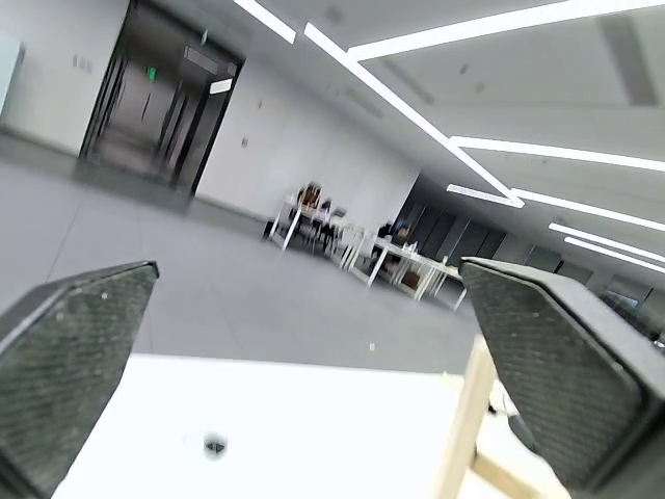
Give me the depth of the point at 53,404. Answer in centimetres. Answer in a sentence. The depth of the point at 53,404 is 6.0 centimetres.
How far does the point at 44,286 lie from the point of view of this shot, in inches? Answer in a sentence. The point at 44,286 is at a depth of 2.5 inches.
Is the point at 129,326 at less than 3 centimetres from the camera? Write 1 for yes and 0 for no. 0
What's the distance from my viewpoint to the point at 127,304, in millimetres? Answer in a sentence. In camera coordinates, the point at 127,304 has a depth of 81 millimetres.
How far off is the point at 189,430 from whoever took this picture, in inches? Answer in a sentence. Along the camera's viewing axis, the point at 189,430 is 13.9 inches out.
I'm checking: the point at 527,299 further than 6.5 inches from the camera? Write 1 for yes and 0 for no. 0
